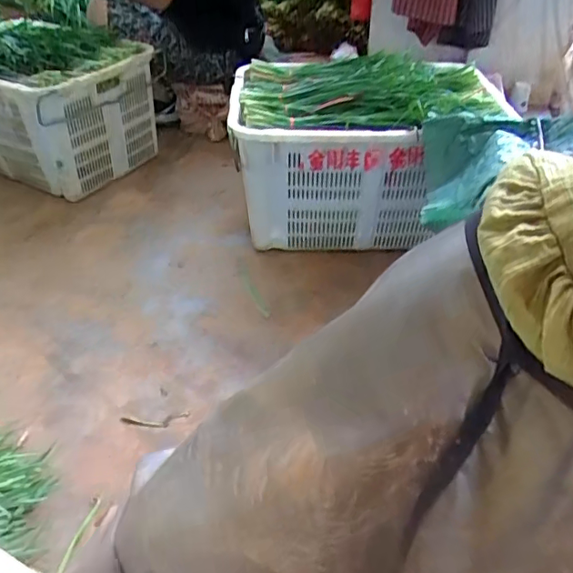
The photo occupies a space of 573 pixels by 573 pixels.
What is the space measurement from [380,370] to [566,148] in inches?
40.53

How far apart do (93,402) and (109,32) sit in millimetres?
1187

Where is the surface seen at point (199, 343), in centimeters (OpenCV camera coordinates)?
(-19.9, 13.0, 120.1)

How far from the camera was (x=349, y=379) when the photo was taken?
0.24m

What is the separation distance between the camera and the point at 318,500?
0.23 m

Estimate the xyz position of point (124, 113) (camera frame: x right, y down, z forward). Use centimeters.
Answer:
(-52.6, -56.2, 170.3)

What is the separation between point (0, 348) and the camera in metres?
1.17

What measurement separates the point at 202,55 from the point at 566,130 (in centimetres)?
151.1

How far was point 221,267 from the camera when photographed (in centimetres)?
135.0

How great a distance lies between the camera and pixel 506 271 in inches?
6.95

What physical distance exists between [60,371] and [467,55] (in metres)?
1.77

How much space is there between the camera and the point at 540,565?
0.606 ft

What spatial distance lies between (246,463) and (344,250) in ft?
4.05

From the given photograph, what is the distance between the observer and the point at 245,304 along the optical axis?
4.284ft

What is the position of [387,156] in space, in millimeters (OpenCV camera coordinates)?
(246, -315, 1277)

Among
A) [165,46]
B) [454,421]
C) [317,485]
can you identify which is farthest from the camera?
[165,46]

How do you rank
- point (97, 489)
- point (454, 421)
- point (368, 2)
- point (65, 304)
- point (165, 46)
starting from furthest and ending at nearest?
point (368, 2), point (165, 46), point (65, 304), point (97, 489), point (454, 421)

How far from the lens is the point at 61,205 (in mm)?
1667

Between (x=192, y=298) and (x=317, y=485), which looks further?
(x=192, y=298)

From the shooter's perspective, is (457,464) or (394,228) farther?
(394,228)

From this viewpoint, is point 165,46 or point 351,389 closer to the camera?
point 351,389

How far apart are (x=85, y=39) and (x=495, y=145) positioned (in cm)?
121.1

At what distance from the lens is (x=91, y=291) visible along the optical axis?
1.28m
